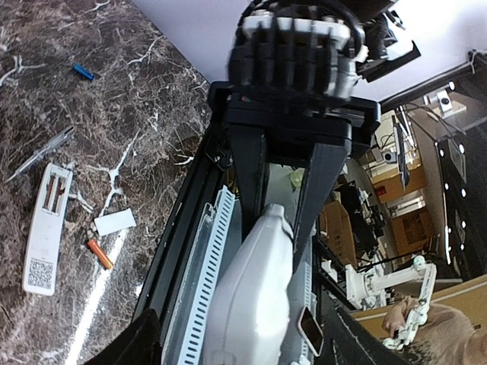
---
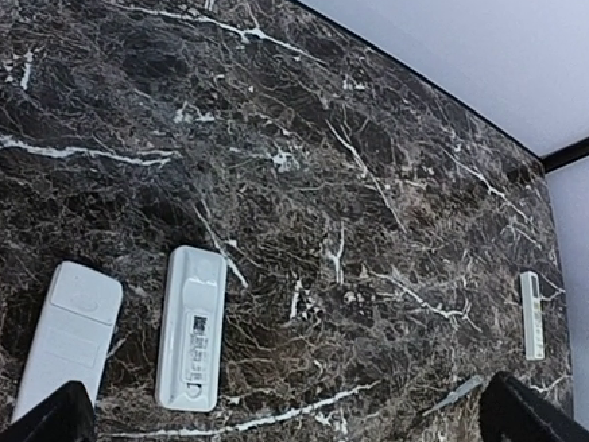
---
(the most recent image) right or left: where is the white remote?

Left.

